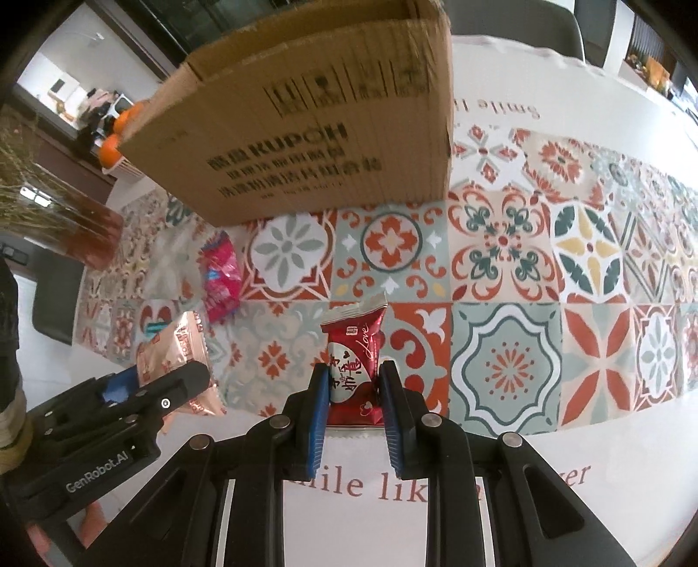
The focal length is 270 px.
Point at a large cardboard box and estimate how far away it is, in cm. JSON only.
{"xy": [323, 105], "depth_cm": 11.6}
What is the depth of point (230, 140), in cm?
13.7
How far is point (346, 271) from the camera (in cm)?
21.6
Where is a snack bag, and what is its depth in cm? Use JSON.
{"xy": [180, 343], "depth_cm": 13.4}
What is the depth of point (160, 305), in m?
0.269
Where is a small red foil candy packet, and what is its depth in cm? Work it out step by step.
Location: (352, 327)
Edges: (353, 304), (353, 426)
Size in pixels = 426 − 304 = 122 px
Physical size ≈ 5.7 cm
Distance from the camera = focal length × physical size / size in pixels = 270 × 5.7 / 122 = 12.6 cm
